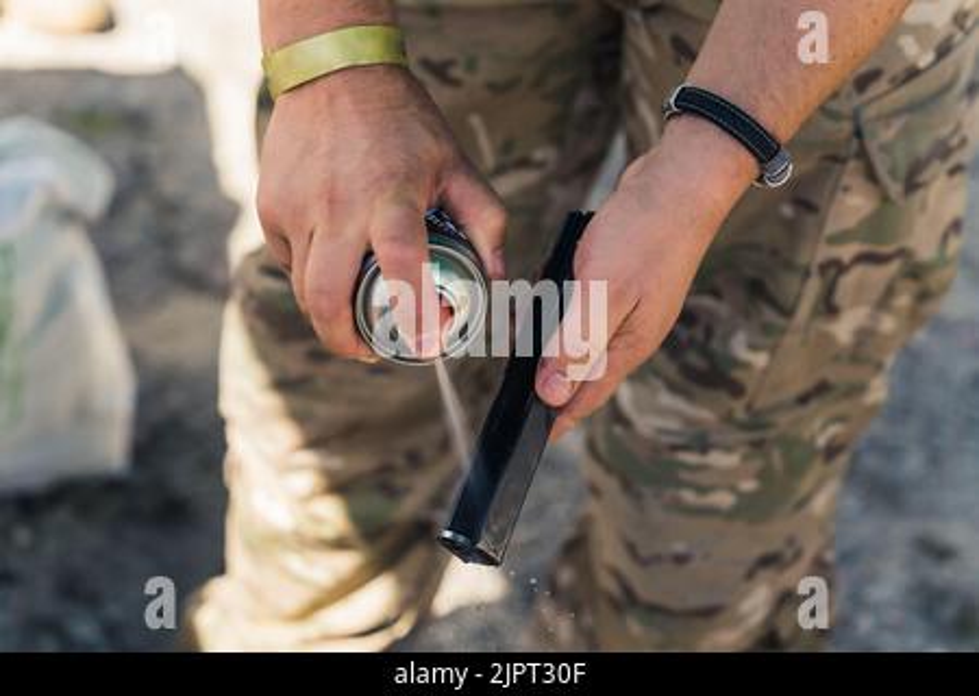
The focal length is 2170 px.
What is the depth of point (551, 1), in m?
1.16
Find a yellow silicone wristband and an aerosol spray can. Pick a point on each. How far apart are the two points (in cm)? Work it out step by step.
Yellow silicone wristband: pixel (331, 55), depth ≈ 101.9 cm
Aerosol spray can: pixel (449, 288), depth ≈ 95.5 cm
Gap across the image ≈ 12.5 cm
Depth gap = 101.9 − 95.5 = 6.4 cm
Total distance = √(gap across the image² + depth gap²) = √(12.5² + 6.4²) = 14.0 cm
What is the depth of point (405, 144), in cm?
99.4
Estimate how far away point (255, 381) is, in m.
1.28
